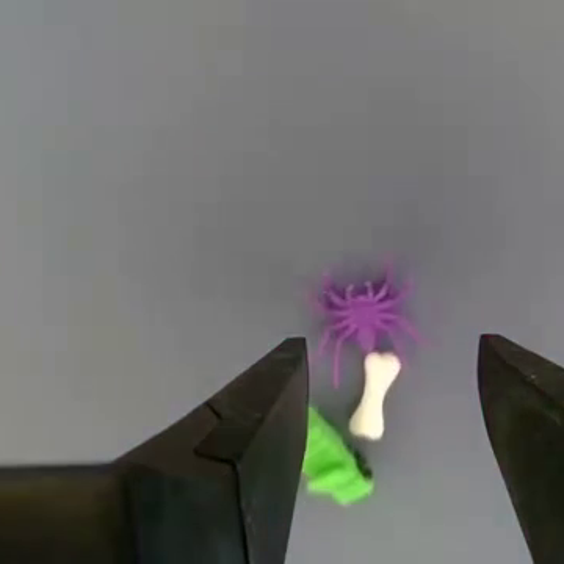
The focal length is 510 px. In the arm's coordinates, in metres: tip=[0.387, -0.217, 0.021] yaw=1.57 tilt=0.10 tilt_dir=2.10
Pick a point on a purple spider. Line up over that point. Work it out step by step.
Purple spider: pixel (364, 307)
Going straight down, the gripper lands at: (375, 328)
Error right in the picture: about -0.003 m
Error up in the picture: about 0.006 m
Picture right, in the arm's axes = (cos(yaw), sin(yaw)) = (cos(1.57), sin(1.57)) = (0.001, 1.000)
Picture up, in the arm's axes = (-sin(yaw), cos(yaw)) = (-1.000, 0.001)
Move = error right * picture right + error up * picture up = -0.003 * (0.001, 1.000) + 0.006 * (-1.000, 0.001) = (-0.006, -0.003) m
Goal = tip + move = (0.387, -0.217) + (-0.006, -0.003) = (0.381, -0.220) m
Length of the move = sqrt((-0.006)^2 + (-0.003)^2) = 0.007 m
Lined up to begin with (within 0.02 m)? 0.007 < 0.02, so yes
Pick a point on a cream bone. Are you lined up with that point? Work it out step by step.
Cream bone: pixel (376, 397)
Going straight down, the gripper lands at: (375, 328)
Error right in the picture: about 0.001 m
Error up in the picture: about -0.019 m
Picture right, in the arm's axes = (cos(yaw), sin(yaw)) = (cos(1.57), sin(1.57)) = (0.001, 1.000)
Picture up, in the arm's axes = (-sin(yaw), cos(yaw)) = (-1.000, 0.001)
Move = error right * picture right + error up * picture up = 0.001 * (0.001, 1.000) + (-0.019) * (-1.000, 0.001) = (0.019, 0.001) m
Goal = tip + move = (0.387, -0.217) + (0.019, 0.001) = (0.406, -0.216) m
Length of the move = sqrt(0.019^2 + 0.001^2) = 0.019 m
Lined up (within 0.02 m)? 0.019 < 0.02, so yes
